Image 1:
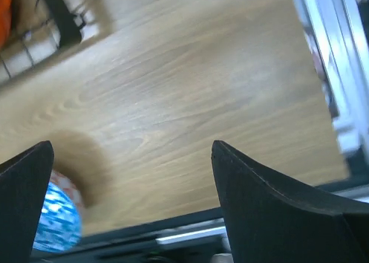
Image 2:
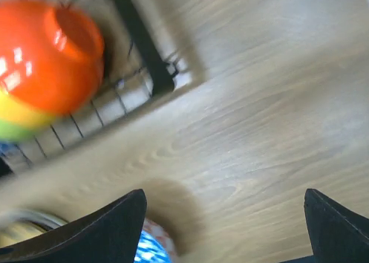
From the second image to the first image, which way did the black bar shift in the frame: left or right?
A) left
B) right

A

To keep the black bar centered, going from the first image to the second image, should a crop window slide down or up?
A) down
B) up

A

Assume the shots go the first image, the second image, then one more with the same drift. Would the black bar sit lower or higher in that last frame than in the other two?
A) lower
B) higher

A

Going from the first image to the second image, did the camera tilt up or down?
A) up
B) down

A

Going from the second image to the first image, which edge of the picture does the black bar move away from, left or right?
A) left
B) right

B

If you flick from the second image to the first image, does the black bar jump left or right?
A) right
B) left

B

